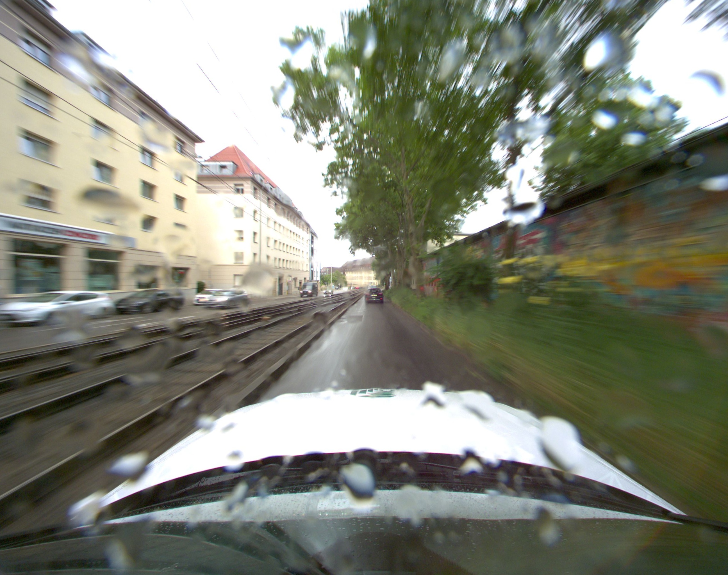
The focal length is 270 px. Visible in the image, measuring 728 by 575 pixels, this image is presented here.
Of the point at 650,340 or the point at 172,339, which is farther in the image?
the point at 172,339

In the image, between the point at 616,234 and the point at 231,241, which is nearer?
the point at 616,234

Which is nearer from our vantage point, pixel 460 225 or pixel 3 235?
pixel 3 235

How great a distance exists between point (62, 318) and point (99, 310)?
1732 mm

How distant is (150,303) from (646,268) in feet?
76.7

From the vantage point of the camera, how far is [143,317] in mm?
13738

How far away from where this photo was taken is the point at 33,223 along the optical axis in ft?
50.2

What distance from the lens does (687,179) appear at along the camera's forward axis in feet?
18.7

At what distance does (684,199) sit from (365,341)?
302 inches

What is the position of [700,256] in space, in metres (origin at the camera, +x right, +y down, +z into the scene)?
(6.66, -0.59, 5.47)

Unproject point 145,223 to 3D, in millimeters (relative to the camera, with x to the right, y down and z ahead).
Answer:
(-19160, -5284, 23318)

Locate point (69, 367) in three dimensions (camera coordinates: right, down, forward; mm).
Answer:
(-5551, 1502, 5047)

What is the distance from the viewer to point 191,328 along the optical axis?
32.9 feet

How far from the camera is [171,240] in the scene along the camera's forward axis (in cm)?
2589

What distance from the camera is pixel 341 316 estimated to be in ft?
44.9

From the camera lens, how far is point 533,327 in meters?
3.66

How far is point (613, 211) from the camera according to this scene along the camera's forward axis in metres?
7.29

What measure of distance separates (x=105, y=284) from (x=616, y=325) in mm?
67194

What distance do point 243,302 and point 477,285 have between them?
770 inches

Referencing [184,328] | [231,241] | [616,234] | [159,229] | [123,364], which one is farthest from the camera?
[231,241]

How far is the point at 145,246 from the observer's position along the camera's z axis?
22918mm

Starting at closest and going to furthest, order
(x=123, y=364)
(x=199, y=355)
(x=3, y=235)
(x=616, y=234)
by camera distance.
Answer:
(x=123, y=364)
(x=199, y=355)
(x=616, y=234)
(x=3, y=235)

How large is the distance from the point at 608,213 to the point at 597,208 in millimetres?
462
